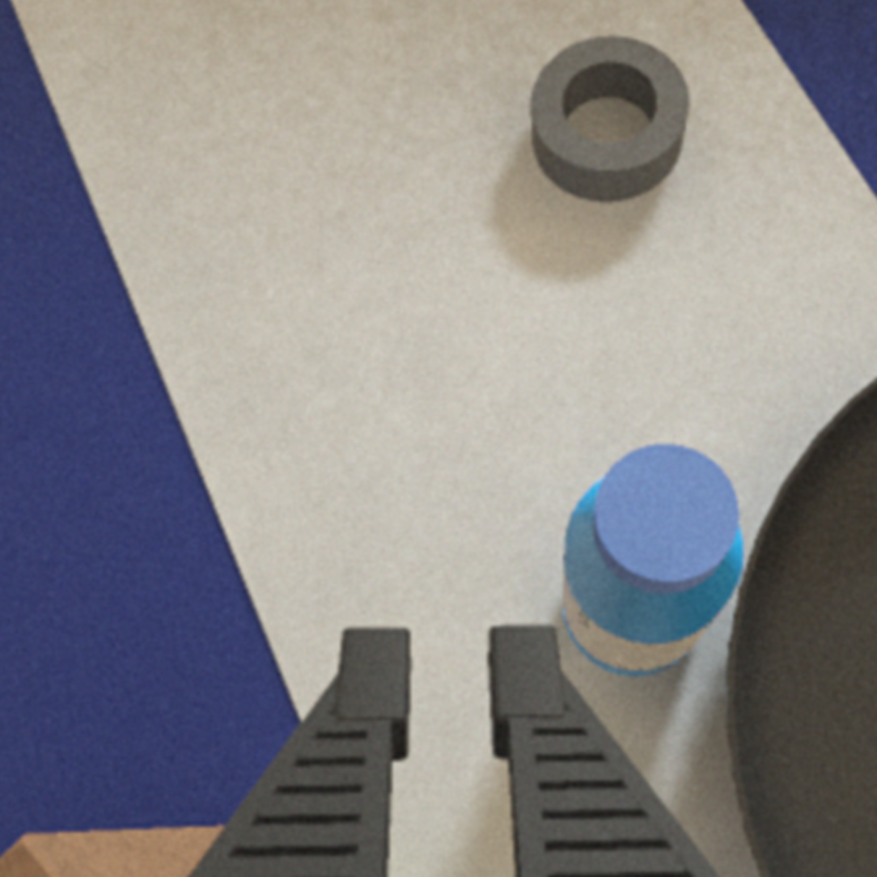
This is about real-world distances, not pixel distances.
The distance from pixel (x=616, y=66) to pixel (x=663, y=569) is 216 mm.
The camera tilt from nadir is 21°.
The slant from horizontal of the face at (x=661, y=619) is 69°.
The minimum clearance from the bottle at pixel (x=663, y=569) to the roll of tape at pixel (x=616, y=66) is 120 mm.
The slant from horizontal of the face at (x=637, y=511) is 0°.
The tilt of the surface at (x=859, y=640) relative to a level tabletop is 0°.
